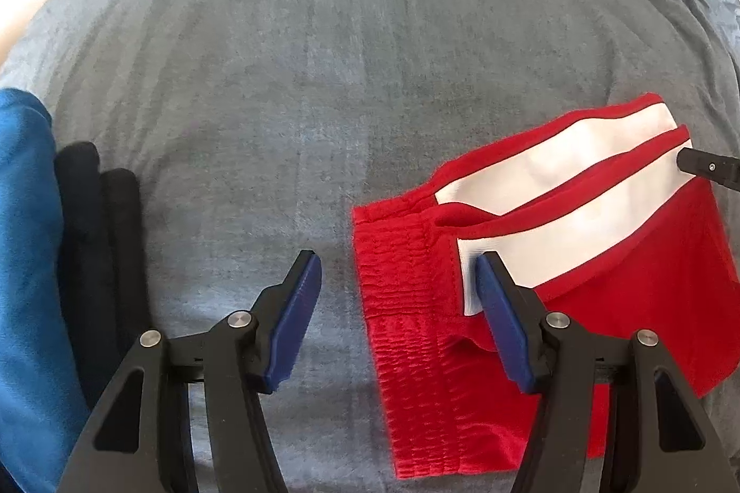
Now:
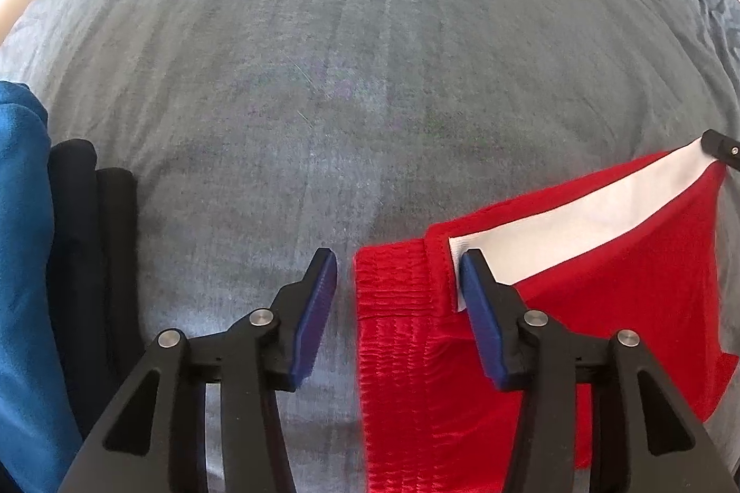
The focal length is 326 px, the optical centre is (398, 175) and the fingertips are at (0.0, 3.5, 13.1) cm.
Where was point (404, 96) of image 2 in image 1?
[380, 66]
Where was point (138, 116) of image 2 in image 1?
[134, 123]
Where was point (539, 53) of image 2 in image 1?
[503, 16]
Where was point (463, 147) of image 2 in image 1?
[441, 103]
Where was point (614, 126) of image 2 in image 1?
[586, 73]
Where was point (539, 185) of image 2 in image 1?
[520, 130]
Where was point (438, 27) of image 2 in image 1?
[405, 6]
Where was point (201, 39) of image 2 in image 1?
[188, 46]
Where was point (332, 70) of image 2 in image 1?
[311, 53]
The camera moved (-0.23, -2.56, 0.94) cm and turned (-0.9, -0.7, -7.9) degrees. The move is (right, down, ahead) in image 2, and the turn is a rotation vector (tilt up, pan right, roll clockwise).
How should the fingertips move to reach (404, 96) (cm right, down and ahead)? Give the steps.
Same point in image 1: (380, 66)
Lens distortion: too large to triangulate
Estimated depth: about 18.4 cm
Right of the camera = (x - centre x) * depth / focal length = (404 - 398) * 18.4 / 326 = 0.3 cm
Down from the camera = (y - centre y) * depth / focal length = (96 - 175) * 18.4 / 326 = -4.5 cm
From the fingertips = (right, down, depth) - fingertips = (0.3, -4.5, 18.4) - (0.0, 3.5, 13.1) = (0.3, -8.0, 5.3) cm
If I closed now, would that point be between the fingertips? no
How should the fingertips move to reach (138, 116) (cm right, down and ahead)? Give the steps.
Same point in image 1: (134, 123)
Lens distortion: too large to triangulate
Estimated depth: about 16.2 cm
Right of the camera: about -17.2 cm
Down from the camera: about -3.9 cm
From the fingertips = (right, down, depth) - fingertips = (-17.2, -3.9, 16.2) - (0.0, 3.5, 13.1) = (-17.2, -7.4, 3.1) cm
If I closed now, would that point be between the fingertips? no
